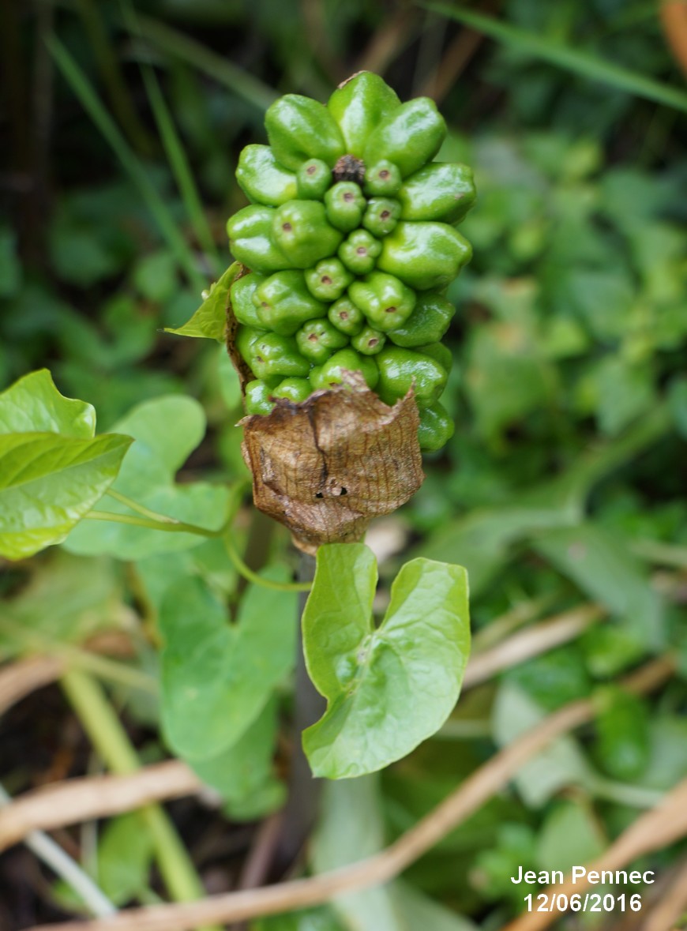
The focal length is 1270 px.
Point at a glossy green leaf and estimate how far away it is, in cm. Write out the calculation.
Location: (381, 659)
Edge pixels: (357, 775), (409, 562)
Size in pixels = √((409 − 357)² + (775 − 562)²) = 219 px
Real size ≈ 3.2 cm
Depth = focal length × real size / size in pixels = 1270 × 3.2 / 219 = 18.6 cm
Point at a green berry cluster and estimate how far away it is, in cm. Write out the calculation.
Location: (350, 250)
Edge pixels: (339, 381), (353, 77)
Size in pixels = √((353 − 339)² + (381 − 77)²) = 304 px
Real size ≈ 4.1 cm
Depth = focal length × real size / size in pixels = 1270 × 4.1 / 304 = 17.1 cm
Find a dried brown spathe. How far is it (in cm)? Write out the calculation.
Location: (329, 456)
Edge pixels: (227, 344), (407, 498)
Size in pixels = √((407 − 227)² + (498 − 344)²) = 237 px
Real size ≈ 3.3 cm
Depth = focal length × real size / size in pixels = 1270 × 3.3 / 237 = 17.7 cm
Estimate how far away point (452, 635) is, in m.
0.185
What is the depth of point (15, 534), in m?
0.175
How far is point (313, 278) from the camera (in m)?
0.170
